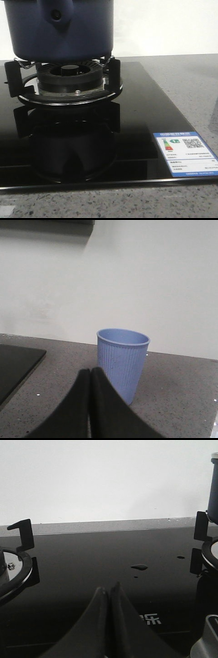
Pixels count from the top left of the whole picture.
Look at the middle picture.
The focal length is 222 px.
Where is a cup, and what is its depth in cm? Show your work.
Location: (122, 363)
Endpoints: (97, 359), (142, 370)
Apparent span = √((142 - 97)² + (370 - 359)²) = 46 px
Real span ≈ 6.8 cm
Distance = focal length × real span / apparent span = 222 × 6.8 / 46 = 32.8 cm
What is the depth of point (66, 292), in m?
0.59
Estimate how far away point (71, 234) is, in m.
0.56
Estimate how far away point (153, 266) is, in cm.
55.7
